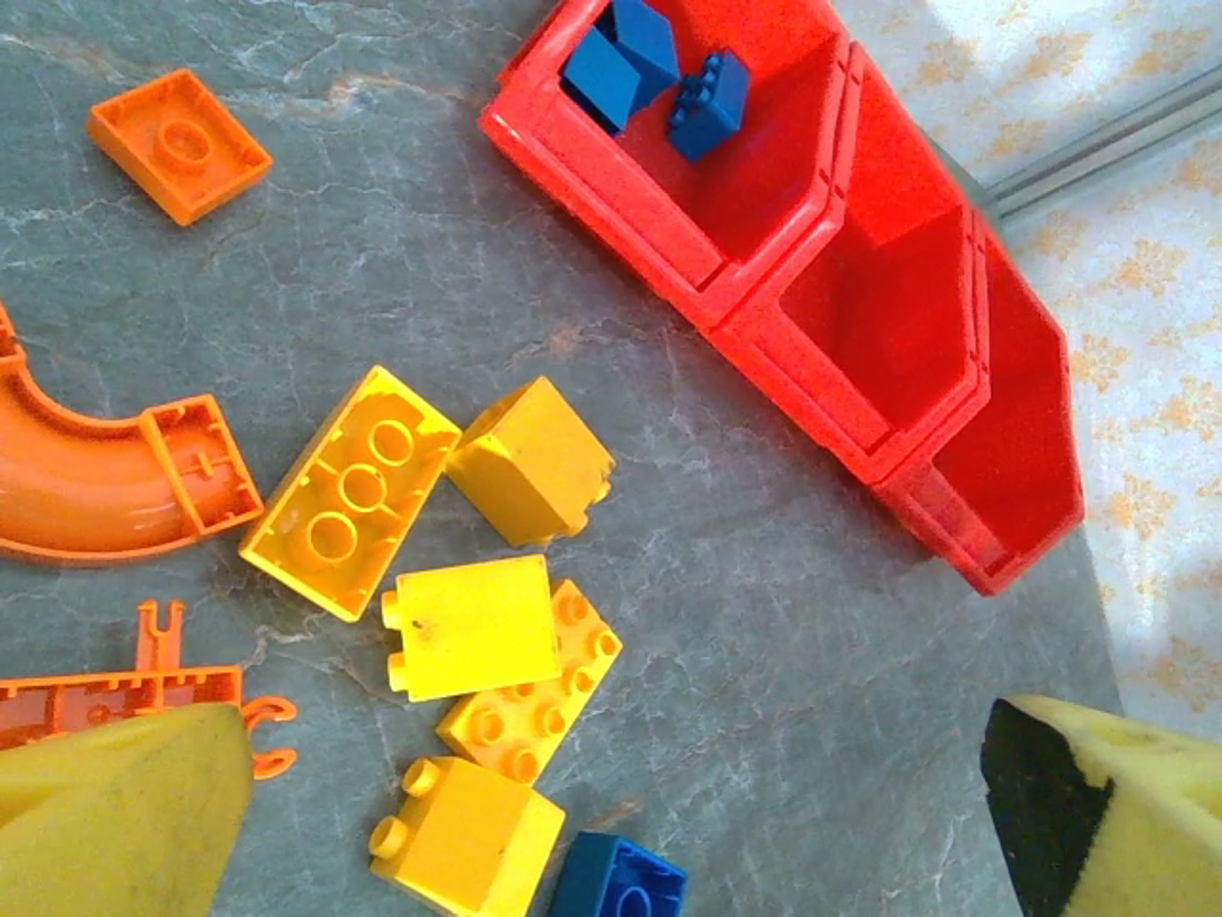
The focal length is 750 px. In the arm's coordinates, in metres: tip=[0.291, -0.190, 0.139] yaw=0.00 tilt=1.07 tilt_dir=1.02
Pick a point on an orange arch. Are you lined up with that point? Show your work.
Orange arch: at (96, 491)
Spot straight below the gripper: (278, 752)
Gap right in the image: about -0.047 m
Gap up in the image: about 0.053 m
Image right, in the arm's axes = (cos(yaw), sin(yaw)) = (cos(0.00), sin(0.00)) = (1.000, 0.000)
Image up, in the arm's axes = (-sin(yaw), cos(yaw)) = (0.000, 1.000)
Move = gap right * image right + gap up * image up = -0.047 * (1.000, 0.000) + 0.053 * (0.000, 1.000) = (-0.047, 0.053) m
New position = tip + move = (0.291, -0.190) + (-0.047, 0.053) = (0.244, -0.137) m
Distance to move = sqrt((-0.047)^2 + 0.053^2) = 0.071 m
Lined up (within 0.02 m)? 0.071 >= 0.02, so no
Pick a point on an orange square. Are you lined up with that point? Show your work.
Orange square: at (167, 132)
Spot straight below the gripper: (278, 752)
Gap right in the image: about -0.053 m
Gap up in the image: about 0.154 m
Image right, in the arm's axes = (cos(yaw), sin(yaw)) = (cos(0.00), sin(0.00)) = (1.000, 0.000)
Image up, in the arm's axes = (-sin(yaw), cos(yaw)) = (0.000, 1.000)
Move = gap right * image right + gap up * image up = -0.053 * (1.000, 0.000) + 0.154 * (0.000, 1.000) = (-0.053, 0.154) m
New position = tip + move = (0.291, -0.190) + (-0.053, 0.154) = (0.238, -0.036) m
Distance to move = sqrt((-0.053)^2 + 0.154^2) = 0.163 m
Lined up (within 0.02 m)? 0.163 >= 0.02, so no
